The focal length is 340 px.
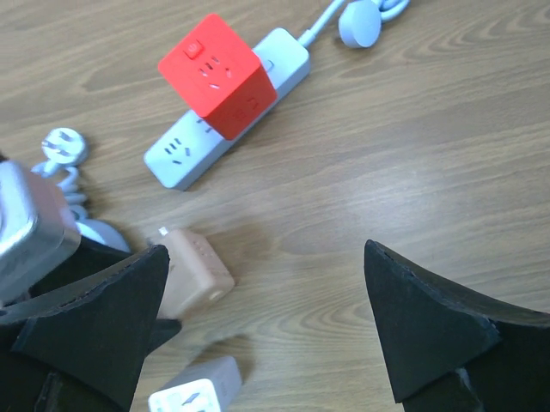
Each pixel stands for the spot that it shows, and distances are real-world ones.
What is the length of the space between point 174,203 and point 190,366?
0.15 meters

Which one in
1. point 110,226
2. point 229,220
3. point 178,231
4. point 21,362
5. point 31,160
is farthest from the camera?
point 31,160

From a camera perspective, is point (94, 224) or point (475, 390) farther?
point (94, 224)

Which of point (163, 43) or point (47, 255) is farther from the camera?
point (163, 43)

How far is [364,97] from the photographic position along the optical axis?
30.8 centimetres

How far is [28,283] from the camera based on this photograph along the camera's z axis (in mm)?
160

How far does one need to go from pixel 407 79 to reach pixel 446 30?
5.6 cm

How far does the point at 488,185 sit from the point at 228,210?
0.23 meters

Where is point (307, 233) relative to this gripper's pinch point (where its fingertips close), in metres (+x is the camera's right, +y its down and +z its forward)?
(0.032, 0.003, 0.154)

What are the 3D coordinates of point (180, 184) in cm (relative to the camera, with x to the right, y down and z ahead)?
(-8.8, -2.2, 30.9)

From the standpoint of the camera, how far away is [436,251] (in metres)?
0.28

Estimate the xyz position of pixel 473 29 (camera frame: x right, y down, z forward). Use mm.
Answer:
(174, -159, 298)

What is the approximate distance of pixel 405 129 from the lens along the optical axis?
298 mm

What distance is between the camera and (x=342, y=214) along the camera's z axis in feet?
0.98

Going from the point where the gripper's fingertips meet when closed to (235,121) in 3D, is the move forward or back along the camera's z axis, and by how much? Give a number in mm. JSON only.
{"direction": "forward", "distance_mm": 125}

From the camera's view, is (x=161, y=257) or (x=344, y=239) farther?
(x=344, y=239)

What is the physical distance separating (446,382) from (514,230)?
0.821 ft

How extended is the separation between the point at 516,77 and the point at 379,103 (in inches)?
4.52

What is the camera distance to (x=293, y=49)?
0.30 m

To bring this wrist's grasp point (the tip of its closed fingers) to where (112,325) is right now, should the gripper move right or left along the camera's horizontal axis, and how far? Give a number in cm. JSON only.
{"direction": "left", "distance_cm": 4.5}

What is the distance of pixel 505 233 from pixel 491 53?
15.7cm

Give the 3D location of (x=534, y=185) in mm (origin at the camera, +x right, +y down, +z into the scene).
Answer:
(211, -19, 274)

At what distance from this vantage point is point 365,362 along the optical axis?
0.923 feet

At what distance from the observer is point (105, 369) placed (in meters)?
0.10

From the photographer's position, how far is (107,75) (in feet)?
1.18

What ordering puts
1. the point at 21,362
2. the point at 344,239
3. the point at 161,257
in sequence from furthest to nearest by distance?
the point at 344,239 > the point at 161,257 > the point at 21,362

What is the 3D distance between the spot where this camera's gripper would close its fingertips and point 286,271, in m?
0.16
